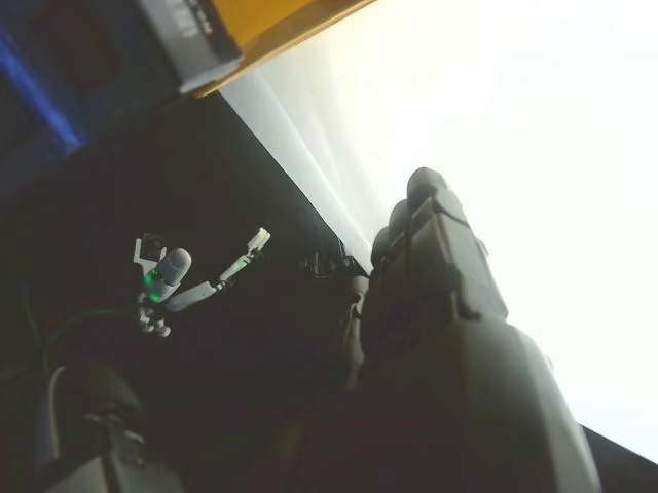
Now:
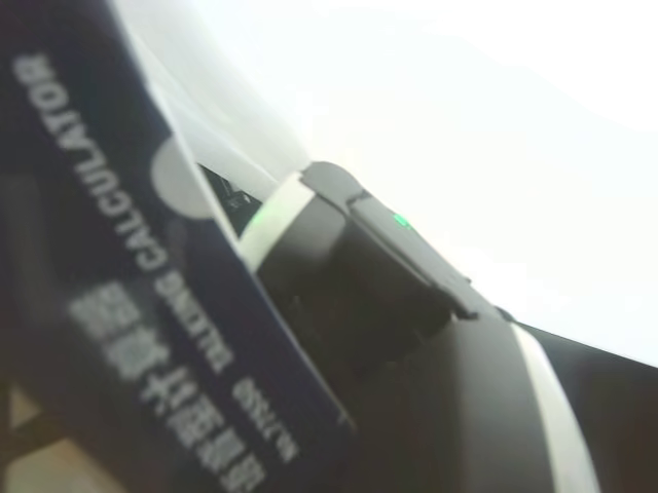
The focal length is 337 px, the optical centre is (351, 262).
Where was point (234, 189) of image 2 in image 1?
[347, 253]
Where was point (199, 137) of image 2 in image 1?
[340, 218]
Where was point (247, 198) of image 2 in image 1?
[353, 261]
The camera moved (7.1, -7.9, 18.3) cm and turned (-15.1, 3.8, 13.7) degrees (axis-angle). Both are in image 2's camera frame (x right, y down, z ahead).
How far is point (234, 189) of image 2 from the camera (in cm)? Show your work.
Match in image 1: (347, 253)
Lens distortion: small
Without the rotation = (347, 253) rotated by (15.1, -3.8, -13.7) degrees = (311, 166)
Parallax in x = 311 - 234 = 77 px
Pixels from centre = 311 - 351 = -40 px
Depth = (focal length * move right - pixels from centre * move ahead) / parallax = (337 * 7.1 - (-40) * 18.3) / 77 = (2392.7 - (-732)) / 77 = 3124.7 / 77 = 40.6 cm
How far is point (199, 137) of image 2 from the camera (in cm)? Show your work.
Match in image 1: (340, 218)
Lens distortion: small
Without the rotation = (340, 218) rotated by (15.1, -3.8, -13.7) degrees = (294, 130)
Parallax in x = 294 - 199 = 95 px
Pixels from centre = 294 - 351 = -57 px
Depth = (focal length * move right - pixels from centre * move ahead) / parallax = (337 * 7.1 - (-57) * 18.3) / 95 = (2392.7 - (-1043.1)) / 95 = 3435.8 / 95 = 36.2 cm
